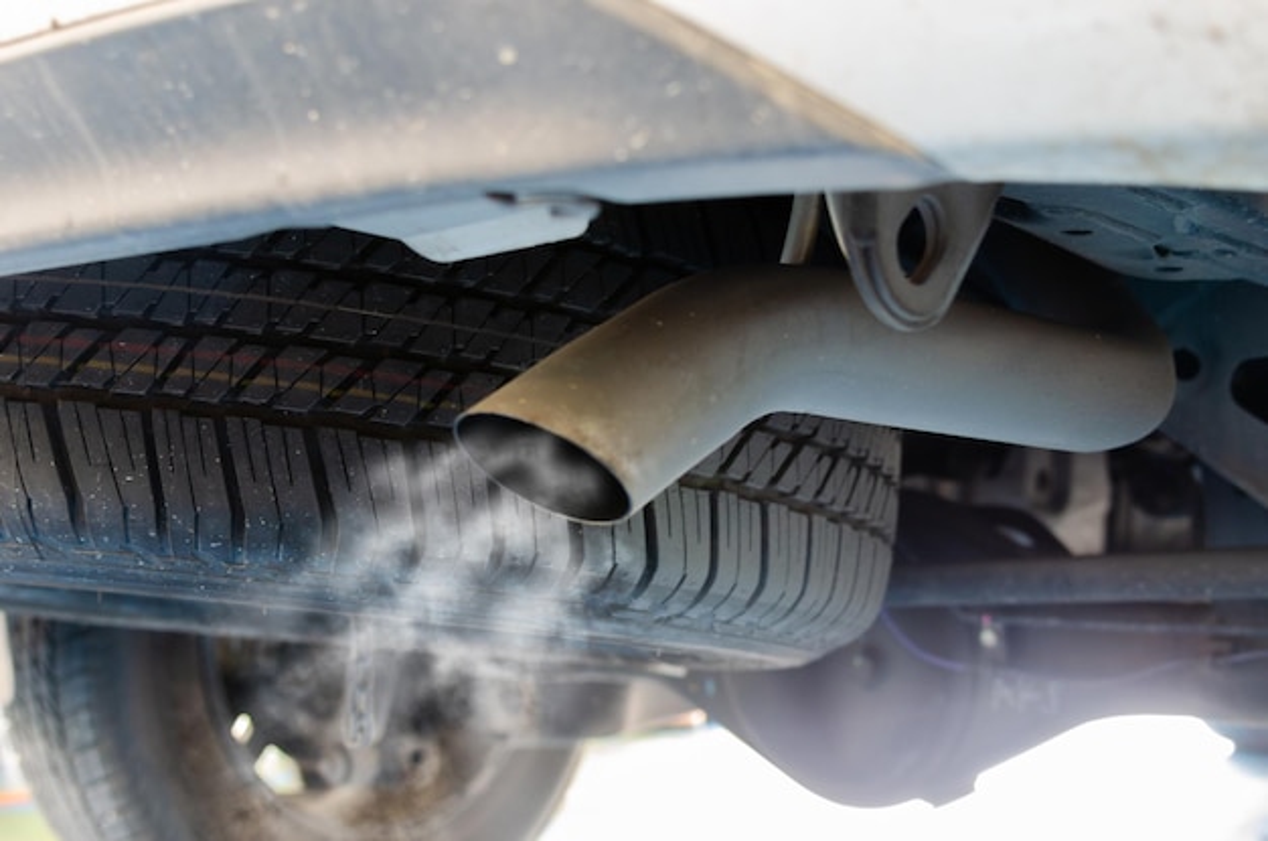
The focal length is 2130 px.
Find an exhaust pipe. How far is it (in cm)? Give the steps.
Location: (803, 363)
Endpoints: (462, 418), (1167, 351)
Apparent span = √((1167 - 462)² + (418 - 351)²) = 708 px
Actual span ≈ 34.6 cm
Distance = focal length · actual span / apparent span = 2130 · 34.6 / 708 = 104.1 cm
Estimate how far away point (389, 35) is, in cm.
86.6
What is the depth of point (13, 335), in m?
1.183
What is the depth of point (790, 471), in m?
1.354
